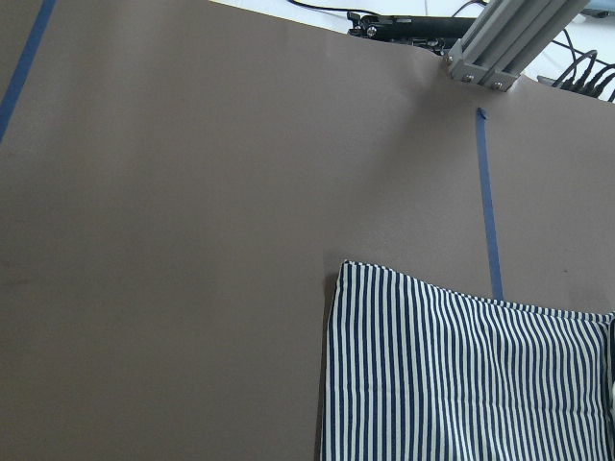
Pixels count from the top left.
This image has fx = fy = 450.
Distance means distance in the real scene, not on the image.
direct distance the spot at pixel x=474, y=441–the spot at pixel x=522, y=336	9 cm
closer: the spot at pixel x=150, y=229 or the spot at pixel x=418, y=138	the spot at pixel x=150, y=229
nearest pick (the spot at pixel x=522, y=336, the spot at pixel x=332, y=75)	the spot at pixel x=522, y=336
